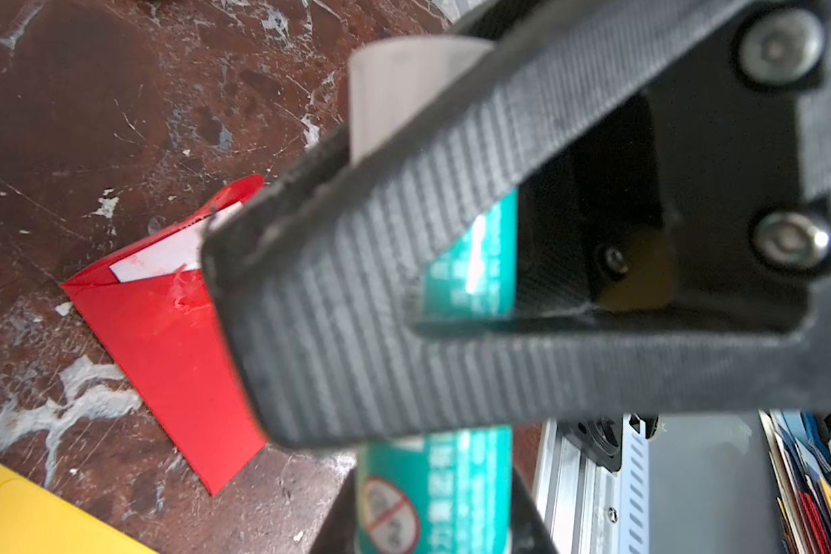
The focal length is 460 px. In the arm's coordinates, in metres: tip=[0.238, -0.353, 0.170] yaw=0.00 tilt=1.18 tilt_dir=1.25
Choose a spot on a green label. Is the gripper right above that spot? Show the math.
Green label: at (431, 483)
Spot straight below the gripper: (435, 489)
Gap right in the image ≈ -0.030 m
Gap up in the image ≈ -0.005 m
Image right, in the arm's axes = (cos(yaw), sin(yaw)) = (cos(0.00), sin(0.00)) = (1.000, 0.000)
Image up, in the arm's axes = (-sin(yaw), cos(yaw)) = (0.000, 1.000)
Move = gap right * image right + gap up * image up = -0.030 * (1.000, 0.000) + (-0.005) * (0.000, 1.000) = (-0.030, -0.005) m
Target = tip + move = (0.238, -0.353) + (-0.030, -0.005) = (0.208, -0.358) m
Distance to move = sqrt((-0.030)^2 + (-0.005)^2) = 0.030 m
Lined up (within 0.02 m)? 0.030 >= 0.02, so no
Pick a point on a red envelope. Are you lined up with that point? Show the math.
Red envelope: at (151, 316)
Spot straight below the gripper: (435, 489)
Gap right in the image ≈ -0.052 m
Gap up in the image ≈ 0.079 m
Image right, in the arm's axes = (cos(yaw), sin(yaw)) = (cos(0.00), sin(0.00)) = (1.000, 0.000)
Image up, in the arm's axes = (-sin(yaw), cos(yaw)) = (0.000, 1.000)
Move = gap right * image right + gap up * image up = -0.052 * (1.000, 0.000) + 0.079 * (0.000, 1.000) = (-0.052, 0.079) m
Target = tip + move = (0.238, -0.353) + (-0.052, 0.079) = (0.186, -0.274) m
Distance to move = sqrt((-0.052)^2 + 0.079^2) = 0.095 m
Lined up (within 0.02 m)? 0.095 >= 0.02, so no
